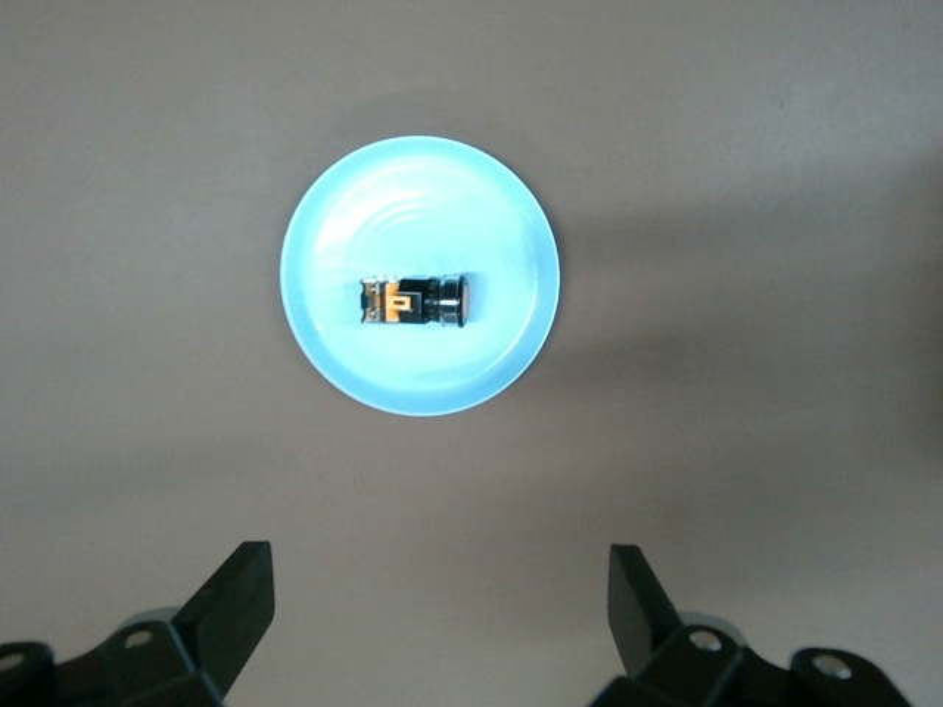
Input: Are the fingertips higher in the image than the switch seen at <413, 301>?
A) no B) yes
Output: A
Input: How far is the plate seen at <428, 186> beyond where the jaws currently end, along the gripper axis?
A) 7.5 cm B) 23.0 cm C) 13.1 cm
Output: B
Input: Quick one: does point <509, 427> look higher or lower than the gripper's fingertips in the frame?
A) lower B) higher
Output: B
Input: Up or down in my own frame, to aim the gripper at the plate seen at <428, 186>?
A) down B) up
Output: B
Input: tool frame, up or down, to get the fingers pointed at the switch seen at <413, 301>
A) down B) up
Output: B
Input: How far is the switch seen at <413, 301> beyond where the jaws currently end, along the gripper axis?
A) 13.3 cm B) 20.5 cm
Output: B
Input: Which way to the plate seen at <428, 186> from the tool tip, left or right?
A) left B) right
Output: A
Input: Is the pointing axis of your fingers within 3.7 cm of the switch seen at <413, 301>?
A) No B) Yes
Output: A
